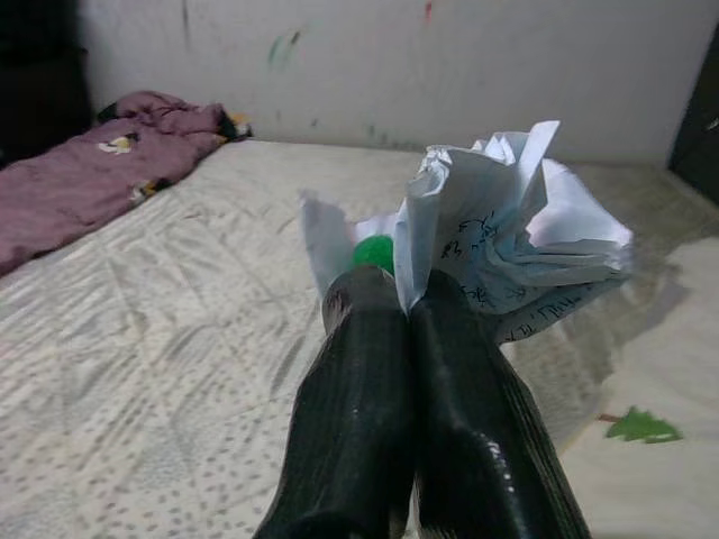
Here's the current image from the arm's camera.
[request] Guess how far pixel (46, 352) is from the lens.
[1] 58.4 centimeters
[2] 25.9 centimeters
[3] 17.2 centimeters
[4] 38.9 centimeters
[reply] 1
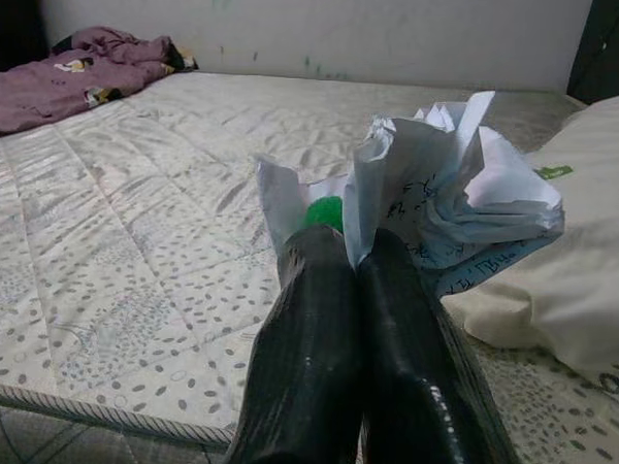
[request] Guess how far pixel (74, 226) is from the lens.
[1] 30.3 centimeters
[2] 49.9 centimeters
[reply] 2
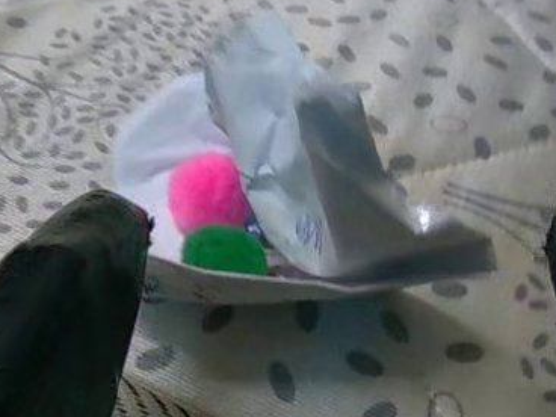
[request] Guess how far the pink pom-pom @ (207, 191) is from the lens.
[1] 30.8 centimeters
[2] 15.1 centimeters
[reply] 2
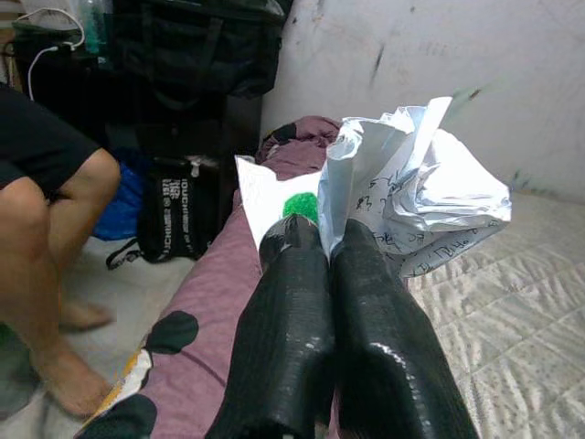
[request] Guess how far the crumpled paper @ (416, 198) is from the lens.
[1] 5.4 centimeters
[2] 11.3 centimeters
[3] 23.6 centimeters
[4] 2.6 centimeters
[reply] 2
